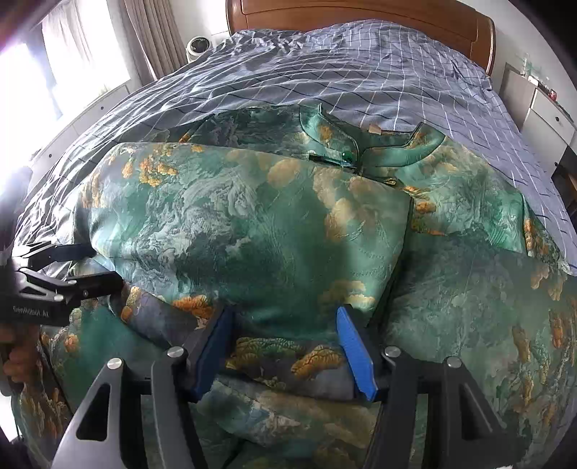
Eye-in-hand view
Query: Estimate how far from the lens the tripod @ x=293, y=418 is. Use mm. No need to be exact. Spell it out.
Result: Can't see any tripod.
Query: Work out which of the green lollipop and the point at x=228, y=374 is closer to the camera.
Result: Not in this picture.
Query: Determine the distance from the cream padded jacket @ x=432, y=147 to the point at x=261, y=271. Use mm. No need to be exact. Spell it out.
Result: Cream padded jacket not visible.
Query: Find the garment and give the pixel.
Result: x=252, y=235
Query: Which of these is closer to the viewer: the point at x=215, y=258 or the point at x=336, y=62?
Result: The point at x=215, y=258.
